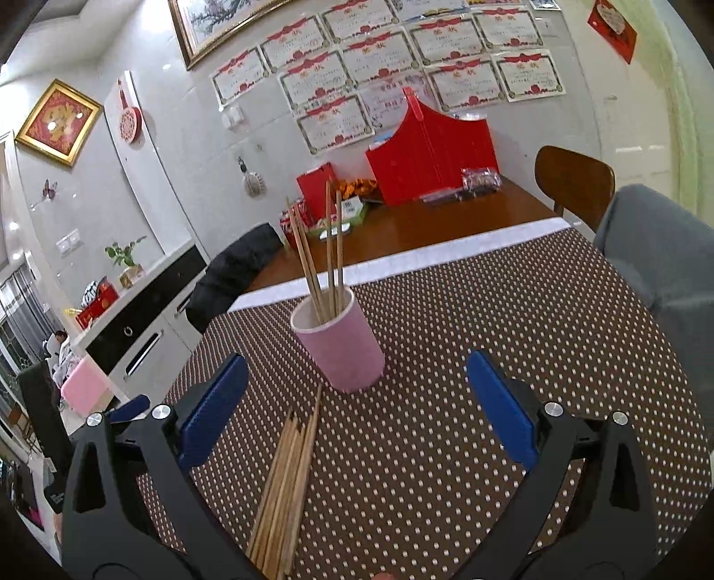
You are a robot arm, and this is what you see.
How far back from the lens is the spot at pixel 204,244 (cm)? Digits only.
135.6

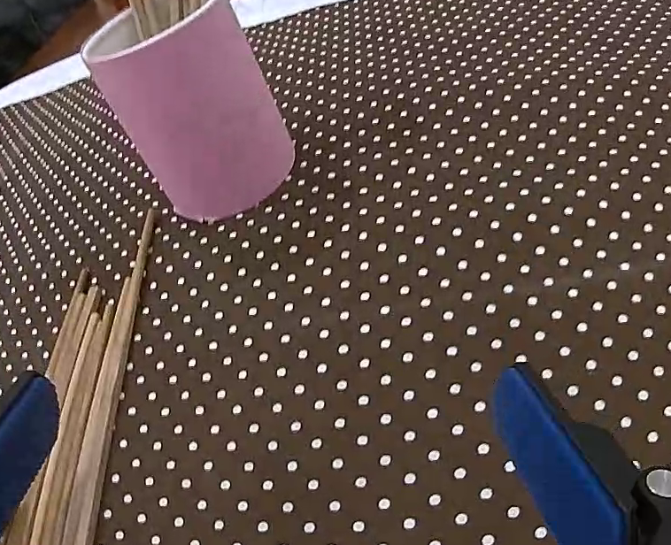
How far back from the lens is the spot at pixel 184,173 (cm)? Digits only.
27.1

